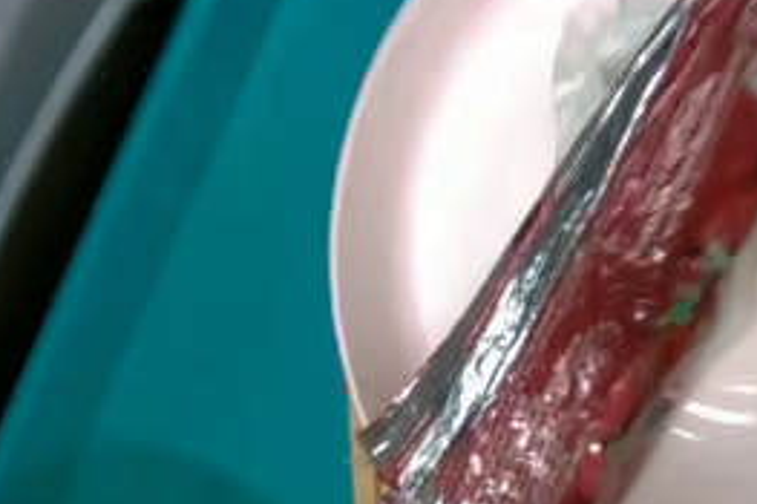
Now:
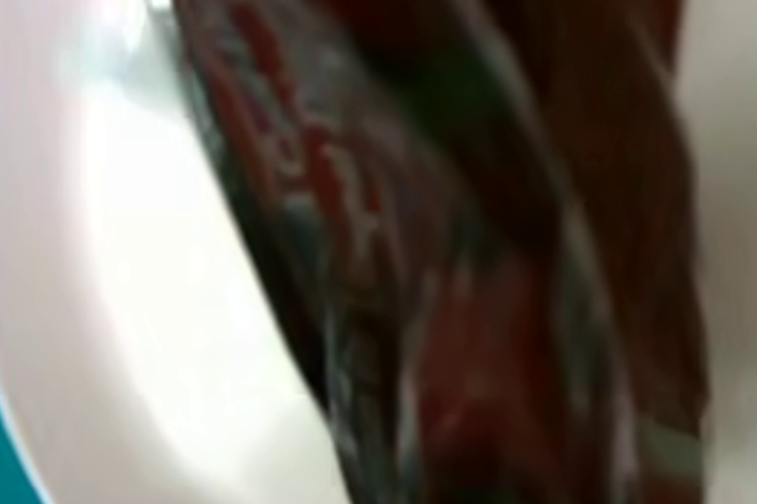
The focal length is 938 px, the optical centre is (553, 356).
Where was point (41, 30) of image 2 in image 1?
[432, 36]
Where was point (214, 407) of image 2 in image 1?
hidden
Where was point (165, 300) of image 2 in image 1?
[456, 243]
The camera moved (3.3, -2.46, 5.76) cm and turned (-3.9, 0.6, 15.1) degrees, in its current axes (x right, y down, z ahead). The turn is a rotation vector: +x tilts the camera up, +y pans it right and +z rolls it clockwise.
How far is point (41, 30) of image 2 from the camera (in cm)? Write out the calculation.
Same point in image 1: (432, 36)
Lens distortion: small
Without the rotation = (432, 36) rotated by (3.9, -0.6, -15.1) degrees = (329, 9)
Parallax in x = 329 - 41 = 288 px
Pixels from centre = 329 - 553 = -224 px
Depth = (focal length × move right - pixels from centre × move ahead) / parallax = (938 × 3.3 - (-224) × 5.76) / 288 = (3095.4 - (-1290.24)) / 288 = 4385.64 / 288 = 15.2 cm
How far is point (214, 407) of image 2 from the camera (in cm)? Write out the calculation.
Same point in image 1: hidden, so can't triangulate
Depth ≈ 15.9 cm
